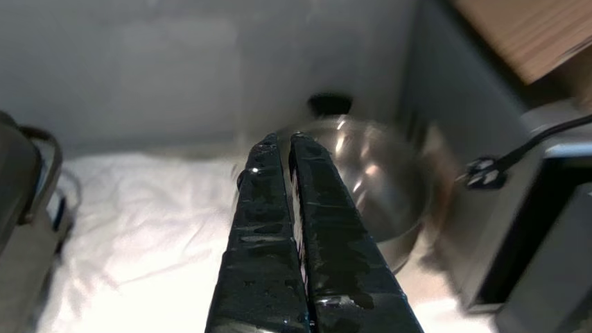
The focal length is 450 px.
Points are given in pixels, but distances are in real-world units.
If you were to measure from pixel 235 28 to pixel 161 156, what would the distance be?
0.24 m

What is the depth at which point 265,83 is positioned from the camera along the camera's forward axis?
28.57 inches

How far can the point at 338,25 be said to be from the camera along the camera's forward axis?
0.66 metres

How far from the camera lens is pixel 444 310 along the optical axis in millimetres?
566

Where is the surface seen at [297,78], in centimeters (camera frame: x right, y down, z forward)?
(0.1, -14.1, 72.3)

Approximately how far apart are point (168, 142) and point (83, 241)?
220 mm

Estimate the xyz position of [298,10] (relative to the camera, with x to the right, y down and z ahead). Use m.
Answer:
(0.003, -0.220, 0.640)

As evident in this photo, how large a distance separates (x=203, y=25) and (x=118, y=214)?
0.30 meters

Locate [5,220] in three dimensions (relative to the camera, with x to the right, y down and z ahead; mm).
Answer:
(-305, 57, 444)

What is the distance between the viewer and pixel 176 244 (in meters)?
0.61

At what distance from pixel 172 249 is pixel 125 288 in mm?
79

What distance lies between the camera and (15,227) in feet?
1.51

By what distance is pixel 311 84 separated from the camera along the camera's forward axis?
734mm

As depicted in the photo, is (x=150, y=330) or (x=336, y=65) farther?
(x=336, y=65)

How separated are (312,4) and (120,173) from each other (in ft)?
1.28

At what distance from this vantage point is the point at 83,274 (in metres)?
0.57

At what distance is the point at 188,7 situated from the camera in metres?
0.62

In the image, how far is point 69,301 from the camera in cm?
54.2

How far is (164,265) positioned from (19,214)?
19.1 centimetres
